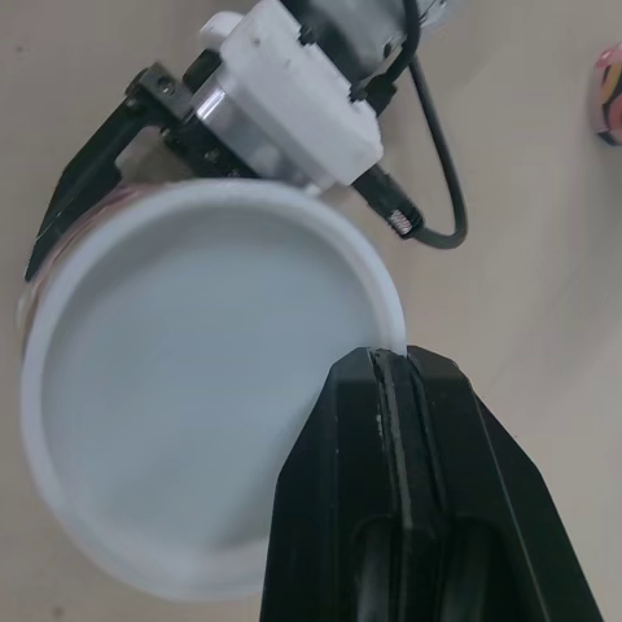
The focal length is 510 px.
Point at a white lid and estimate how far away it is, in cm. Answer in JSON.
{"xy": [193, 324], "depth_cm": 9.1}
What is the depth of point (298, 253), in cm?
9.3
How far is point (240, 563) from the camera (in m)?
0.092
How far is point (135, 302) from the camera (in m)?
0.086
